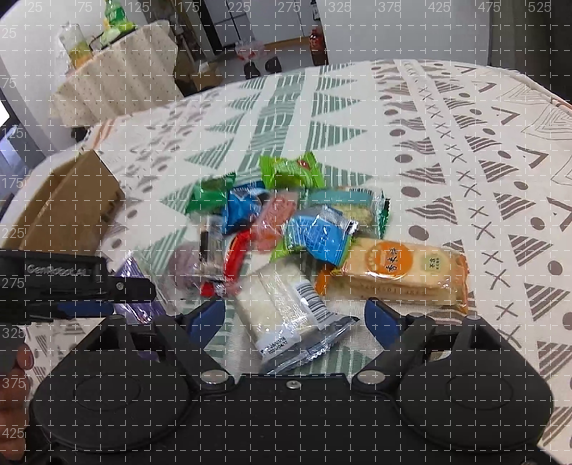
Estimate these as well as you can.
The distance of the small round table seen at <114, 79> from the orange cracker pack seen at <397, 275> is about 992 mm.
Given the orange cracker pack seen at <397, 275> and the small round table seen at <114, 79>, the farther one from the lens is the small round table.
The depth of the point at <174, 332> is 75 mm.
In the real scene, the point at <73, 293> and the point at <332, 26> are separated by 1477 mm, point to point.
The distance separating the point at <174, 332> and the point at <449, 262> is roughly 156 mm.
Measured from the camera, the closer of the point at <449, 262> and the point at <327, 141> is the point at <449, 262>.
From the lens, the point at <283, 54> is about 1974 mm away.
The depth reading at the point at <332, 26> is 1043 mm.
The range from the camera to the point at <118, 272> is 200 mm.
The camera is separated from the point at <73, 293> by 105 mm.
